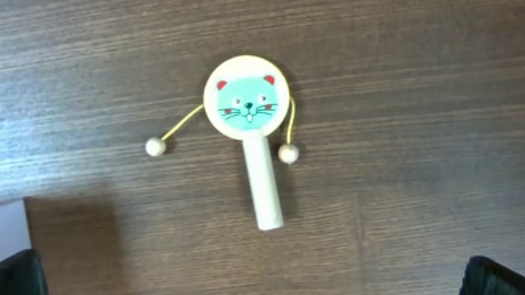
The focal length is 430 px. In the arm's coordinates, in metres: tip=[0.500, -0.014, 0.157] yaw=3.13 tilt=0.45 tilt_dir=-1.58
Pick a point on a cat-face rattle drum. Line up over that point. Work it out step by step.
Cat-face rattle drum: at (247, 103)
Going straight down, the gripper lands at: (260, 182)
Gap right in the picture: about -0.009 m
Gap up in the picture: about 0.045 m
Picture right, in the arm's axes = (cos(yaw), sin(yaw)) = (cos(3.13), sin(3.13)) = (-1.000, 0.012)
Picture up, in the arm's axes = (-sin(yaw), cos(yaw)) = (-0.012, -1.000)
Move = gap right * picture right + gap up * picture up = -0.009 * (-1.000, 0.012) + 0.045 * (-0.012, -1.000) = (0.008, -0.045) m
Target = tip + move = (0.500, -0.014) + (0.008, -0.045) = (0.508, -0.059) m
Length of the move = sqrt(0.008^2 + (-0.045)^2) = 0.046 m
Already lined up (within 0.02 m)? 0.046 >= 0.02, so no
